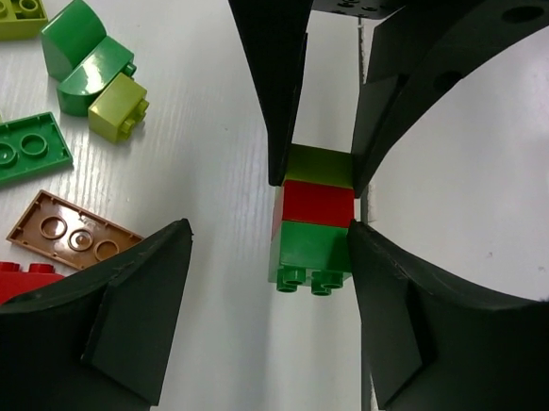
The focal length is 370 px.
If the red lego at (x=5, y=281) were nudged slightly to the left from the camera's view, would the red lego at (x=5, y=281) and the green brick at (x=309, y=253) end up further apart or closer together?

Further apart

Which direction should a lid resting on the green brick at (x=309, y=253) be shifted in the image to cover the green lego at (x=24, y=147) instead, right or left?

Left

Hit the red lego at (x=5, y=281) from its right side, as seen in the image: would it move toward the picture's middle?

No

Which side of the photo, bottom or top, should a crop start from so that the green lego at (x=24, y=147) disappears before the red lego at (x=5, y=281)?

Top

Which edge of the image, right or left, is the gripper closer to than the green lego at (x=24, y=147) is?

Right

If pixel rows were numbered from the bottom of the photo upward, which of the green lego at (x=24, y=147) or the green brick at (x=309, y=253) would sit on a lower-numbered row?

The green brick

